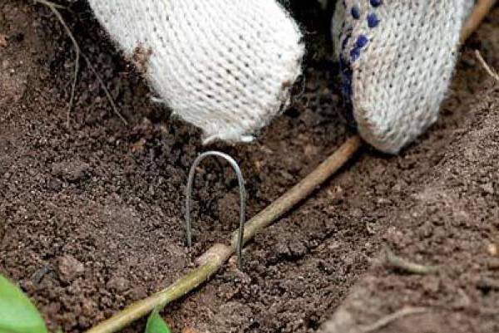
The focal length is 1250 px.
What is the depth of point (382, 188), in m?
0.594
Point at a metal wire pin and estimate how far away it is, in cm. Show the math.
Pixel: (241, 198)
Endpoints: (207, 151), (239, 268)
Size in the image = √((239 - 207)² + (268 - 151)²) = 121 px
Actual size ≈ 5.2 cm
Depth = focal length × actual size / size in the image = 1250 × 5.2 / 121 = 53.7 cm
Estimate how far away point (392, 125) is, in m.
0.611
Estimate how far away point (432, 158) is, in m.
0.605
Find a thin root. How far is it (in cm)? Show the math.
Pixel: (409, 265)
Endpoints: (387, 258), (435, 271)
Size in the image = √((435 - 387)² + (271 - 258)²) = 50 px
Actual size ≈ 1.8 cm
Depth = focal length × actual size / size in the image = 1250 × 1.8 / 50 = 45.0 cm
